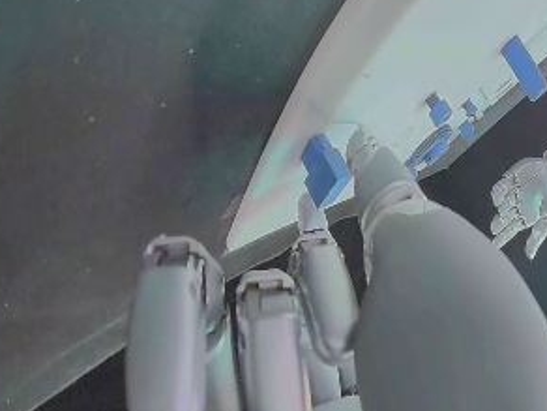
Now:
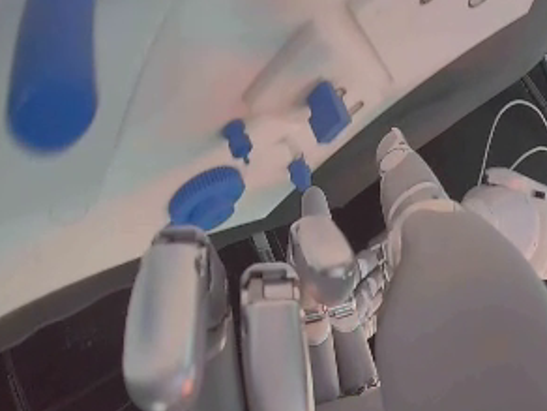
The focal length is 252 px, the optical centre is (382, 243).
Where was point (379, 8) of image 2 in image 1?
[537, 44]
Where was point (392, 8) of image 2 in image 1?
[541, 42]
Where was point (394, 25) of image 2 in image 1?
[538, 48]
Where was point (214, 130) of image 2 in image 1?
[461, 102]
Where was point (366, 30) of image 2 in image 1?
[529, 53]
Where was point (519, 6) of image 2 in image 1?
out of view
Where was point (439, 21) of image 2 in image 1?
out of view
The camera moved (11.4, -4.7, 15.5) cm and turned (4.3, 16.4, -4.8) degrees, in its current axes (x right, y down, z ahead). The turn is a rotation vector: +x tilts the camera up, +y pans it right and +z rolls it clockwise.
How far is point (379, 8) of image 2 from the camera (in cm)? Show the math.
Match in image 1: (537, 44)
Lens distortion: too large to triangulate
Depth ≈ 10.7 cm
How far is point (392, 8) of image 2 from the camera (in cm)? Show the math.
Match in image 1: (541, 42)
Lens distortion: too large to triangulate
Depth ≈ 11.1 cm
